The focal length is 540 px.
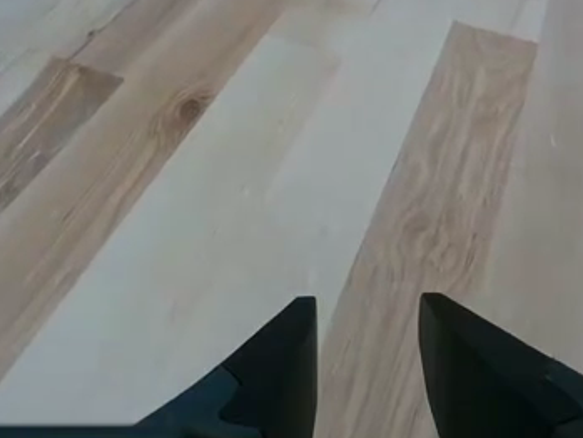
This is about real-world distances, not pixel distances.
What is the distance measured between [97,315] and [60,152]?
0.08 metres

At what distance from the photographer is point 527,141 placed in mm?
241

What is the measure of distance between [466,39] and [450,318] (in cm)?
23.3

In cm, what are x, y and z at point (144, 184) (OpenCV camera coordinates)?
(-5.9, -1.4, 22.3)

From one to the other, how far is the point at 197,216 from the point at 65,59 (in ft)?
0.39

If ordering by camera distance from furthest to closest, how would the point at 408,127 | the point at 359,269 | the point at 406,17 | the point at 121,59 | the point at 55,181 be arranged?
the point at 406,17 > the point at 121,59 > the point at 408,127 > the point at 55,181 > the point at 359,269

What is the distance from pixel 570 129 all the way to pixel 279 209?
0.468ft

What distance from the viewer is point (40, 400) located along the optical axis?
0.566 ft

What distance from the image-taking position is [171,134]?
23.9 cm

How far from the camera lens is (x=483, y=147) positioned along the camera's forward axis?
0.24 metres

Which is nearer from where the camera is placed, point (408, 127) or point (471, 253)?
point (471, 253)

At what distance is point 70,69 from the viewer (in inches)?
10.34

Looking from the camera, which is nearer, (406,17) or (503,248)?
(503,248)

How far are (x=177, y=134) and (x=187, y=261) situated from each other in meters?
0.07

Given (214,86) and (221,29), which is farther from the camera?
(221,29)

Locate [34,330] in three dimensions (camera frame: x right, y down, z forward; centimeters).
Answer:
(-8.7, 3.8, 18.6)

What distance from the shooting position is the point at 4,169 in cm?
22.6

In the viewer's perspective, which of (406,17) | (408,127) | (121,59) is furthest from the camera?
(406,17)

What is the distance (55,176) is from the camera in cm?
22.4

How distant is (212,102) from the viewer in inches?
9.88

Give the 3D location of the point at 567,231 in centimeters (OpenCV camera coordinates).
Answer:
(11.1, 0.5, 21.2)

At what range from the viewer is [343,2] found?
0.984 ft
